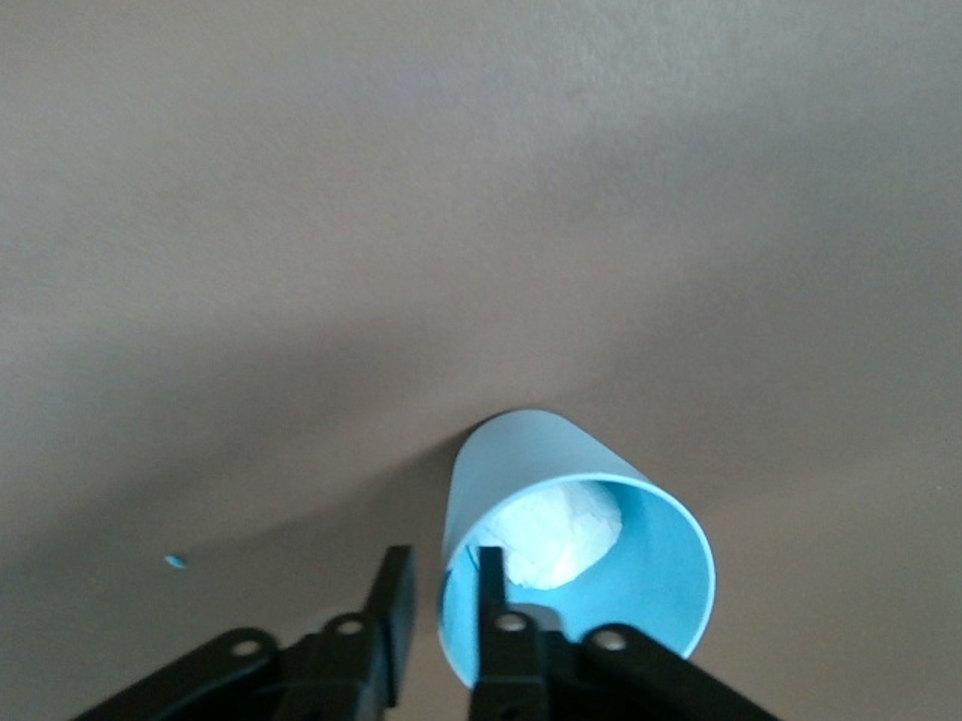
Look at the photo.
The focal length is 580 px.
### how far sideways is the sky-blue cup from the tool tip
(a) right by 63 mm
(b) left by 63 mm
(a) right by 63 mm

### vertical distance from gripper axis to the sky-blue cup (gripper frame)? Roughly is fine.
Down by 11 mm

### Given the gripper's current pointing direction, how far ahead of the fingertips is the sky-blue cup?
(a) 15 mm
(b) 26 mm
(a) 15 mm

